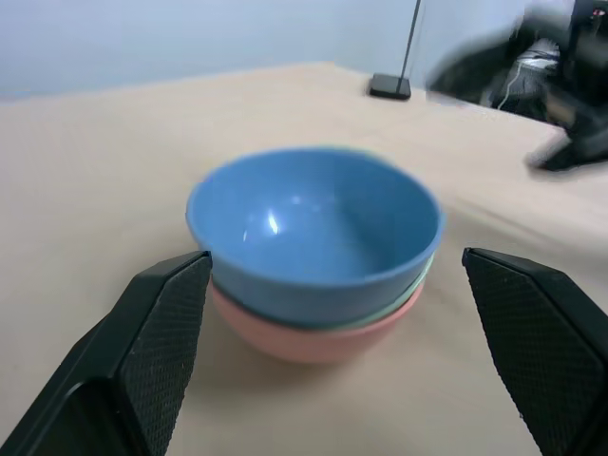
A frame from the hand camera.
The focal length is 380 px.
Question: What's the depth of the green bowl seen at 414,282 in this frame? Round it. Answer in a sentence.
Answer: The depth is 0.19 meters.

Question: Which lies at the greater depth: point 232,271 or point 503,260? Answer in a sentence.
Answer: The farther one is point 232,271.

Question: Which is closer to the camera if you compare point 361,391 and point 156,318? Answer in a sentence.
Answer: The nearer one is point 156,318.

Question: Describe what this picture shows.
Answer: A blue bowl is nested on top of a green one and a pink one on a pale tabletop, with black gripper fingers on either side and blurry dark equipment in the background.

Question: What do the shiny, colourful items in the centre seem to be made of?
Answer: Smooth plastic, by the look of it

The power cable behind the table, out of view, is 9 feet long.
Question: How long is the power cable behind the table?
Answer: 9 feet

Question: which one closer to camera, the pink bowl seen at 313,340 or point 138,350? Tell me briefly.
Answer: Closer: point 138,350

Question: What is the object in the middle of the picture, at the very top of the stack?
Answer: It is an empty blue bowl.

